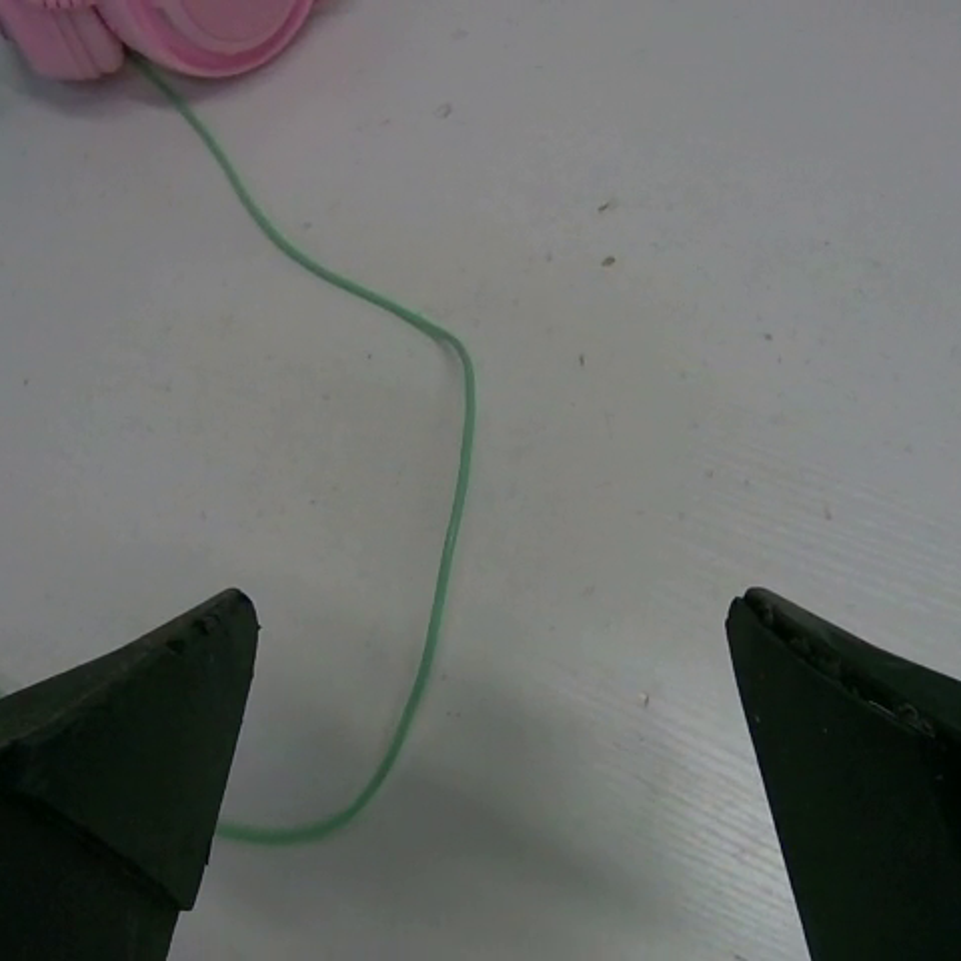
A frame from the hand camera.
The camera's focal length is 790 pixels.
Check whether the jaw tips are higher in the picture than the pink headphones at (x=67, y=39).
no

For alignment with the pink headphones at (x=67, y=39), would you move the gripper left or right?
left

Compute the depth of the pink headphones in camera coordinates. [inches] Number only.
12.5

